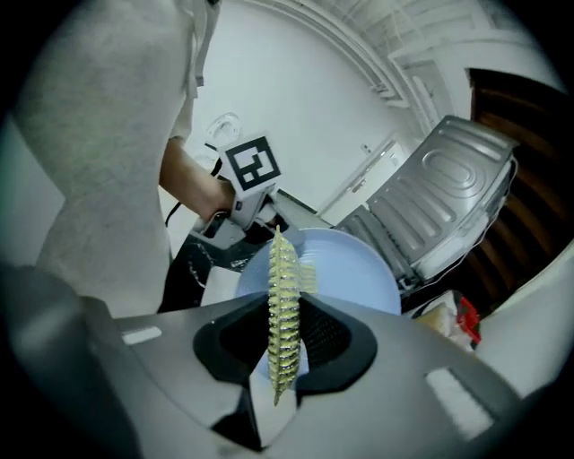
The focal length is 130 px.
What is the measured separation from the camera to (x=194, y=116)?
1316 mm

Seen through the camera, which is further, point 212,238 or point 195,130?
point 195,130

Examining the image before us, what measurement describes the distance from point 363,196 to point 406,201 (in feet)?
7.035

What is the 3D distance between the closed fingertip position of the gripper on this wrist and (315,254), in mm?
151

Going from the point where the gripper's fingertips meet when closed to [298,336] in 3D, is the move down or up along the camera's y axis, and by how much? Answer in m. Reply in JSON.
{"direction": "down", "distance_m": 0.029}

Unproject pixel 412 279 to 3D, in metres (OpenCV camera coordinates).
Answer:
(0.520, 0.225, 0.440)

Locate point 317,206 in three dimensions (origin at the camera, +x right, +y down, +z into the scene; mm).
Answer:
(525, -387, 2588)

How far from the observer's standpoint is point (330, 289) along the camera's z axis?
213mm

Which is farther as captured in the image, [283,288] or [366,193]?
[366,193]

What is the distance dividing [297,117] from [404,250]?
1944 mm

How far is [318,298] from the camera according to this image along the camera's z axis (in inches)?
3.51

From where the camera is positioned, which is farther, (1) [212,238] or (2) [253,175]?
(1) [212,238]

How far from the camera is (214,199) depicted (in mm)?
164

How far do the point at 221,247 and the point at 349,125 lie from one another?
2.313m

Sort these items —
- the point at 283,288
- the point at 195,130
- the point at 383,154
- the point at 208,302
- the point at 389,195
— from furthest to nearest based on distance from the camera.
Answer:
the point at 383,154
the point at 195,130
the point at 389,195
the point at 208,302
the point at 283,288

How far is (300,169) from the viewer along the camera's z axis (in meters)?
2.079

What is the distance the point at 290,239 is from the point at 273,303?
137 mm

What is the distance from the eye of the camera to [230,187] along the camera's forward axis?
17.1cm

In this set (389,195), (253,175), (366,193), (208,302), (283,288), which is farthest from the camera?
(366,193)

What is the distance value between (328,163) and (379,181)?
3.724 feet

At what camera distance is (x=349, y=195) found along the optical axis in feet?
7.946

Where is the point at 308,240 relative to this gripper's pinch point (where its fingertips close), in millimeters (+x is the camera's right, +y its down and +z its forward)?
(41, -27, 143)

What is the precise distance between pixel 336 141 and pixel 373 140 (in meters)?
0.657

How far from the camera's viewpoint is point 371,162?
2012 mm

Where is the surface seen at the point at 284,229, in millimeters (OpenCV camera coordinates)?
(-8, 5, 203)

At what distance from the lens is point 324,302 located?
0.265 ft

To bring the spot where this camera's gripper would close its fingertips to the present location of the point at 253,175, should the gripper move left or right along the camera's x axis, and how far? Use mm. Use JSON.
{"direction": "left", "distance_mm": 34}
